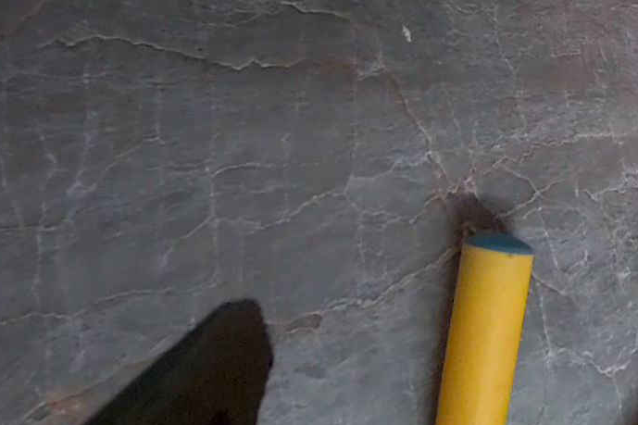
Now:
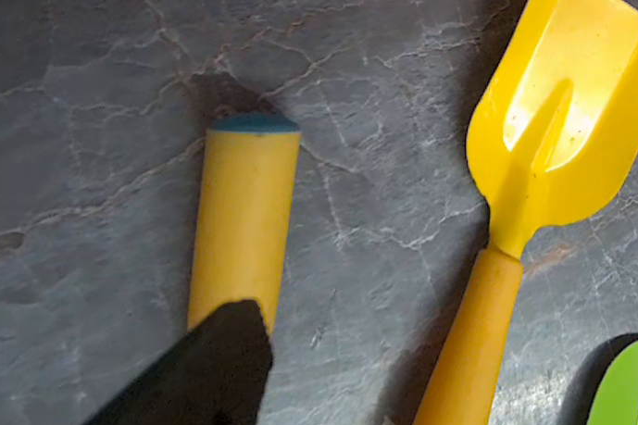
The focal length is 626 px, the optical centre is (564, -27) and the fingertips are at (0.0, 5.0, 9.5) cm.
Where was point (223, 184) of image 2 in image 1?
[473, 295]
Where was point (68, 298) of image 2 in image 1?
[347, 378]
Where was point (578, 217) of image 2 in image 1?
out of view
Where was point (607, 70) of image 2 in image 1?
out of view
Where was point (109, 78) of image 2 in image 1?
[390, 190]
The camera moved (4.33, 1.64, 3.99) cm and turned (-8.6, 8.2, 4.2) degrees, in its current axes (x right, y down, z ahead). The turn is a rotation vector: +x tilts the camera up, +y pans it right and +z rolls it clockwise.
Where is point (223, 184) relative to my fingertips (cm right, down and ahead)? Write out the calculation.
In image 1: (473, 295)
Lens distortion: small
Without the rotation = (473, 295) rotated by (8.6, -8.2, -4.2) degrees = (408, 200)
Disparity in x = 408 − 223 = 185 px
Pixels from centre = 408 − 564 = -156 px
Depth = (focal length × move right − pixels from centre × move ahead) ÷ disparity = (626 × 4.33 − (-156) × 3.99) ÷ 185 = (2710.58 − (-622.44)) ÷ 185 = 3333.02 ÷ 185 = 18.0 cm
Right of the camera ≈ -9.8 cm
Down from the camera ≈ 5.7 cm
From the fingertips = (right, down, depth) − fingertips = (-9.8, 5.7, 18.0) − (0.0, 5.0, 9.5) = (-9.8, 0.7, 8.5) cm
Would the fingertips close on that exact spot? no
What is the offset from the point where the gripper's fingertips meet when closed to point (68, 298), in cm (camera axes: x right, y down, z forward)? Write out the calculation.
In image 1: (347, 378)
Lens distortion: small
Without the rotation = (347, 378) rotated by (8.6, -8.2, -4.2) degrees = (291, 291)
Disparity in x = 291 − 68 = 223 px
Pixels from centre = 291 − 564 = -273 px
Depth = (focal length × move right − pixels from centre × move ahead) ÷ disparity = (626 × 4.33 − (-273) × 3.99) ÷ 223 = (2710.58 − (-1089.27)) ÷ 223 = 3799.85 ÷ 223 = 17.0 cm
Right of the camera ≈ -13.5 cm
Down from the camera ≈ 8.3 cm
From the fingertips = (right, down, depth) − fingertips = (-13.5, 8.3, 17.0) − (0.0, 5.0, 9.5) = (-13.5, 3.3, 7.5) cm
Would the fingertips close on that exact spot? no
